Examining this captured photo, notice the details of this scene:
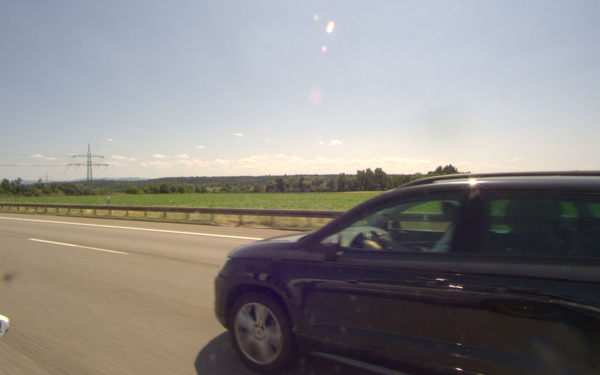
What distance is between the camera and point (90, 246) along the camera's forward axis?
30.8 ft

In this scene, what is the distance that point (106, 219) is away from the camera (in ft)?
65.2

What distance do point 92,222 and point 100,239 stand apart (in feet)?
27.6

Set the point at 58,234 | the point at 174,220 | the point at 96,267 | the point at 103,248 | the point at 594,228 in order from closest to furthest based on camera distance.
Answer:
the point at 594,228
the point at 96,267
the point at 103,248
the point at 58,234
the point at 174,220

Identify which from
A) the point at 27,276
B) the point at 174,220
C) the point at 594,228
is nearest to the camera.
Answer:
the point at 594,228

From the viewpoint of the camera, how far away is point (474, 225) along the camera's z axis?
6.87 ft

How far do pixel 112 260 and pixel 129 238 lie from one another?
400cm

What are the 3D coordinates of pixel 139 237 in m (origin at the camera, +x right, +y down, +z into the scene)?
(-5.76, 1.71, 11.54)

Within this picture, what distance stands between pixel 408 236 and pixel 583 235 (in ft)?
4.50

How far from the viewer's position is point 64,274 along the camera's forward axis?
6.11 metres

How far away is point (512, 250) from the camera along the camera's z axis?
316 cm

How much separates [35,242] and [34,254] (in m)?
2.81

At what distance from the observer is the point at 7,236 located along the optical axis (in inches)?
460

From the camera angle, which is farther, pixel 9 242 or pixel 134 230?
pixel 134 230

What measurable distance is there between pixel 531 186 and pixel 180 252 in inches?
315

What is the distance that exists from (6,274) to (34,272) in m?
0.46

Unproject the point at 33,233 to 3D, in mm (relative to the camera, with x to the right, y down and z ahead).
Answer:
(-10297, 1737, 12439)

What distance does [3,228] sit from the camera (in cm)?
1459

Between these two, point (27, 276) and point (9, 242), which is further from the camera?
point (9, 242)

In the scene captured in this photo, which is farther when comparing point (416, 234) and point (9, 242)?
point (9, 242)

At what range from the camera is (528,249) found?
308 centimetres

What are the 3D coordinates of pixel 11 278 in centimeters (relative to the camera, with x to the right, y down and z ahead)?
(-516, 157, 573)

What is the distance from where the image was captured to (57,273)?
6.09 meters
